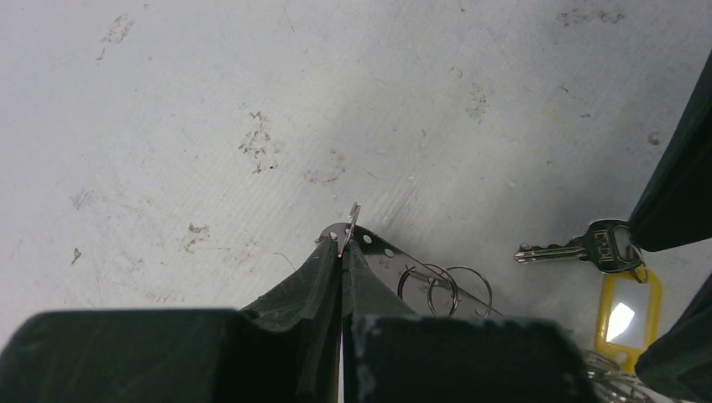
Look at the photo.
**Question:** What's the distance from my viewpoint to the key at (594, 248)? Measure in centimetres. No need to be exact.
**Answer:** 17 centimetres

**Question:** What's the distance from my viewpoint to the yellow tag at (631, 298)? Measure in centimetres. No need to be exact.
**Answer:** 17 centimetres

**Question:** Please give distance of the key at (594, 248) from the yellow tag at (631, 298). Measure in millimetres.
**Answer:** 27 millimetres

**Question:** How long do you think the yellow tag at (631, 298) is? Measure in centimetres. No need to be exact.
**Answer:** 5 centimetres

